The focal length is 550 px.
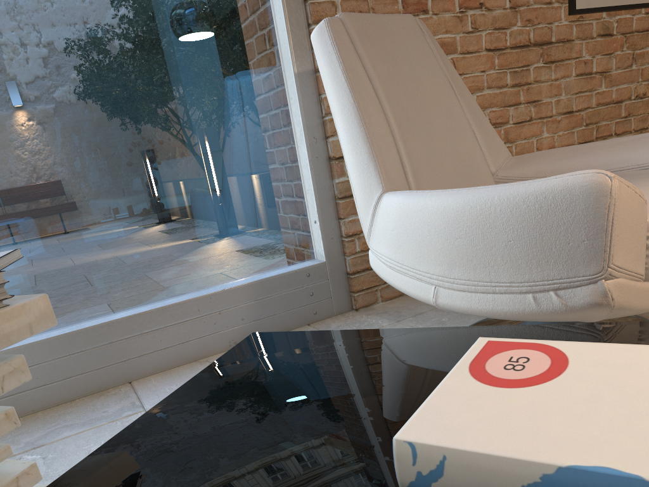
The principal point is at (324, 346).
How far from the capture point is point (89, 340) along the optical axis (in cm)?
182

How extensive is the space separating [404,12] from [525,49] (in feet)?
2.03

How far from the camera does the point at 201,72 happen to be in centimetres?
185

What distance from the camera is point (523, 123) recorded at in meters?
2.40

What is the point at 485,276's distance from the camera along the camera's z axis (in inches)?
44.7

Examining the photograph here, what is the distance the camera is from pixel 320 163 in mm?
2049

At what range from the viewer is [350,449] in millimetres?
598

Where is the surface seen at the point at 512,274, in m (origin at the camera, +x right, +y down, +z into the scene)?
(0.37, -0.14, 1.08)

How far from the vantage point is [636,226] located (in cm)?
101

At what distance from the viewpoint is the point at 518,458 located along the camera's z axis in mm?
437

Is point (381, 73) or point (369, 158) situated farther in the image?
point (381, 73)

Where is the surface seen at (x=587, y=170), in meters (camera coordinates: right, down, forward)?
(0.45, -0.30, 0.95)

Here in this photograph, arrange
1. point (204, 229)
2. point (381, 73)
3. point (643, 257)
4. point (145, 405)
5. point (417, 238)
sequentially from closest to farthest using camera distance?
point (643, 257) → point (417, 238) → point (381, 73) → point (145, 405) → point (204, 229)

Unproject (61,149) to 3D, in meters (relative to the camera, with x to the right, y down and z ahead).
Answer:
(-0.81, -0.61, 1.71)

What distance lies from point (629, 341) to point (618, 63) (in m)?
2.47

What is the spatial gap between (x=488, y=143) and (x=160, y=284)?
1.21 m

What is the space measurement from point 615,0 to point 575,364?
2.65m

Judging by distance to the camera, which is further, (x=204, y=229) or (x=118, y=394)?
(x=204, y=229)

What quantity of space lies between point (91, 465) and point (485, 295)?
32.3 inches

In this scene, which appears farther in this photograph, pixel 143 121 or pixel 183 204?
pixel 183 204

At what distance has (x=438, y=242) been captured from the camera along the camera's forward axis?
1.22 meters

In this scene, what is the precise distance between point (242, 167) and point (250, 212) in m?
0.16

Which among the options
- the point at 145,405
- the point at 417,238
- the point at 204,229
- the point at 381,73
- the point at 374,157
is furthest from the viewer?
the point at 204,229
